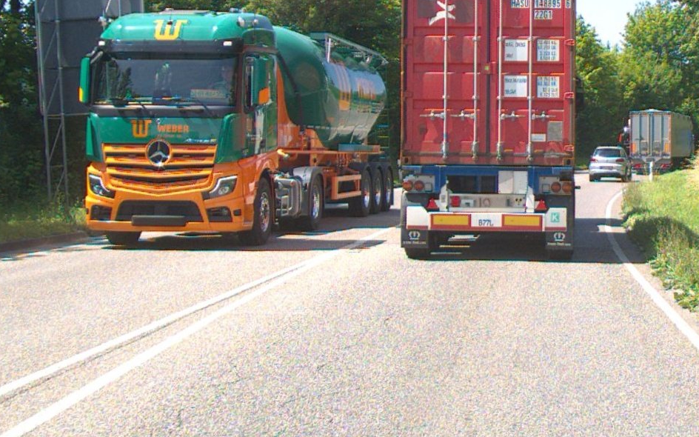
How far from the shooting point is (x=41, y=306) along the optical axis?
12.0 meters

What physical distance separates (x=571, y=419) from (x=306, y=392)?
1831mm

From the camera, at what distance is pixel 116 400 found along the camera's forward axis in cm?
748

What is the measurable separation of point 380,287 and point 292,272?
194cm

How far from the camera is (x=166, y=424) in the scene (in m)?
6.81

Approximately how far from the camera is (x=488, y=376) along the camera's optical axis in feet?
25.9

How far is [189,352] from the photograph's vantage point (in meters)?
9.09

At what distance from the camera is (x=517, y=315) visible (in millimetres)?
10711

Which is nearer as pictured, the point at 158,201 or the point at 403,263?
the point at 403,263

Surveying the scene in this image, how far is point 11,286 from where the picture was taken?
13767mm

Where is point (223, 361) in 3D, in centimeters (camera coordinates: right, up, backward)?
(-87, -95, -863)

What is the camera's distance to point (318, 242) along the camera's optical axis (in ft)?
63.9

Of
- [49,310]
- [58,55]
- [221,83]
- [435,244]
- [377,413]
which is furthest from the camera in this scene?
[58,55]

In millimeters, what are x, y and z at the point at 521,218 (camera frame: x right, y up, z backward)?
(2268, -9, -15726)

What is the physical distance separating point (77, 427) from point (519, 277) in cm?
794

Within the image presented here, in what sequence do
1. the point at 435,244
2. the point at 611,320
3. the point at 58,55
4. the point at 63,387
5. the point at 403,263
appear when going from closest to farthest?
1. the point at 63,387
2. the point at 611,320
3. the point at 403,263
4. the point at 435,244
5. the point at 58,55

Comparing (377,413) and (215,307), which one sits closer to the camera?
(377,413)

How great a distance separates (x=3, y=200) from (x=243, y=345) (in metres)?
18.6

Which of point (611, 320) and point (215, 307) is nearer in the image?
point (611, 320)

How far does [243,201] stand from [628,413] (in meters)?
12.7

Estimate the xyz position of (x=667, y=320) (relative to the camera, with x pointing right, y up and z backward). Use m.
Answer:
(2.81, -0.87, -10.40)

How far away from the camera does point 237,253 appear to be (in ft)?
58.4

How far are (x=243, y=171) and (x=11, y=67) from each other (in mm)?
14753
